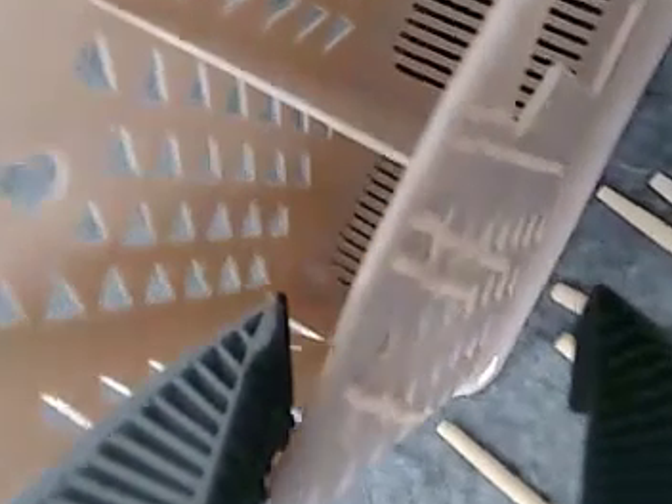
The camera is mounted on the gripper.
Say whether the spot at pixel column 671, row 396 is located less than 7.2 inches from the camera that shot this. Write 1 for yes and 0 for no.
1

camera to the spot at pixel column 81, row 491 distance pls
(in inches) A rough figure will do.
4 inches

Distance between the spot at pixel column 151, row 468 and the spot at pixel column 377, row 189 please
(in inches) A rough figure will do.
6 inches

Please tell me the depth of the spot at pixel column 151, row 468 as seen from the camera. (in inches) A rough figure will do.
4 inches

